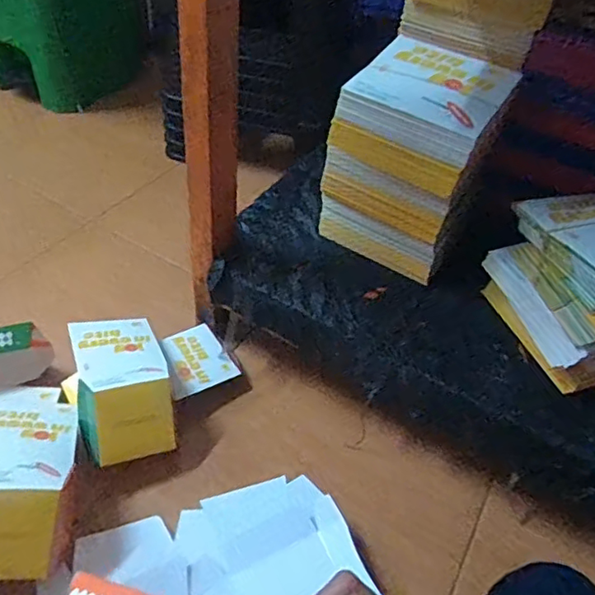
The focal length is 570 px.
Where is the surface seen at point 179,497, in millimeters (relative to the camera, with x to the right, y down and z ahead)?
(-144, 239, 718)

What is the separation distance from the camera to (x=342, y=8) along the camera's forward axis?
981 millimetres

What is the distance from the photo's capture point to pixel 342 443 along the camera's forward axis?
2.488 ft

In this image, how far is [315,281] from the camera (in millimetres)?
764

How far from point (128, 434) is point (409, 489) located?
0.346m

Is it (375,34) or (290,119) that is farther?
(290,119)

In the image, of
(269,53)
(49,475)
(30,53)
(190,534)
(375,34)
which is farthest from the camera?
(30,53)

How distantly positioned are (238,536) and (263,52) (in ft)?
2.848

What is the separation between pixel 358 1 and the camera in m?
0.953

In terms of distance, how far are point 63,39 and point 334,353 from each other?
3.229 ft

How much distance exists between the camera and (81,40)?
1.209 m

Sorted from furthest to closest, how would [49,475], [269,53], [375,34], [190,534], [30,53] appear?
1. [30,53]
2. [269,53]
3. [375,34]
4. [190,534]
5. [49,475]

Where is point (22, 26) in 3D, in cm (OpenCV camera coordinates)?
(-61.3, -60.3, 120.9)

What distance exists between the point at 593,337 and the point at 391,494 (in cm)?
30.3

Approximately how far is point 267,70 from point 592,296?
2.548ft

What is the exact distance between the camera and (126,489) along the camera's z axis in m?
0.702

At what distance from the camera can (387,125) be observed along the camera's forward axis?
2.173ft

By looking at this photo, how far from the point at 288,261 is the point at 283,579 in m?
0.376

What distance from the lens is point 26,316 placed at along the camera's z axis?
0.930 meters

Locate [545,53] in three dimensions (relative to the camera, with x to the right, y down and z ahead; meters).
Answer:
(0.337, -0.331, 0.743)

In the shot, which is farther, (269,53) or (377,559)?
(269,53)

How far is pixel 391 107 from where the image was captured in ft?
2.138

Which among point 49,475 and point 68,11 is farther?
point 68,11
